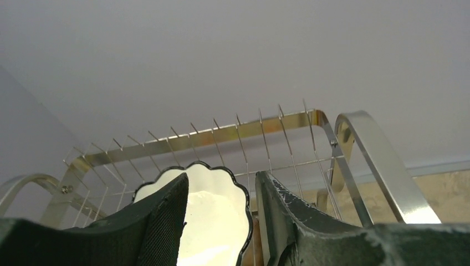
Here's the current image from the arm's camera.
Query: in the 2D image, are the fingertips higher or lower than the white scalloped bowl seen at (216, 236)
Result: Higher
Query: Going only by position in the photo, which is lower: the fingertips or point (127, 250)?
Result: Point (127, 250)
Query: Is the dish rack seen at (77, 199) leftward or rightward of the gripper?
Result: Left
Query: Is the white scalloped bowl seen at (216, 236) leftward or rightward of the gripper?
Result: Left
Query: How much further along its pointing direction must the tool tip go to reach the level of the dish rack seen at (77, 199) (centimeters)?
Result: ~8.1 centimeters
